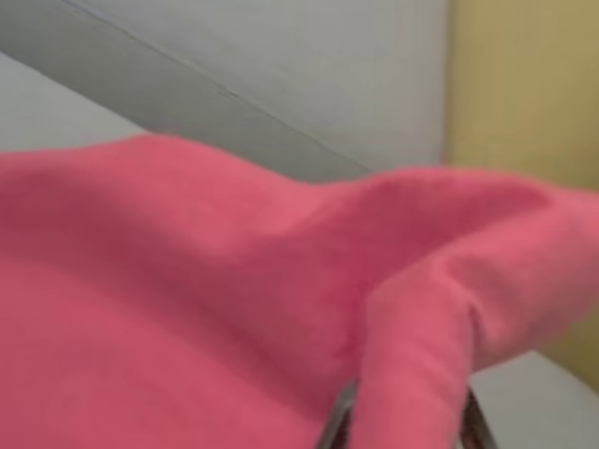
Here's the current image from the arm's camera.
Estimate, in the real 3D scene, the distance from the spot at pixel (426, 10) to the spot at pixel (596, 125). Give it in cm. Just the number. 41.0
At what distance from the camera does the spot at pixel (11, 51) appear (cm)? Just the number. 46.1
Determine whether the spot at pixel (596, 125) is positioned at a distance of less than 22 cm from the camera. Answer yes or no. no
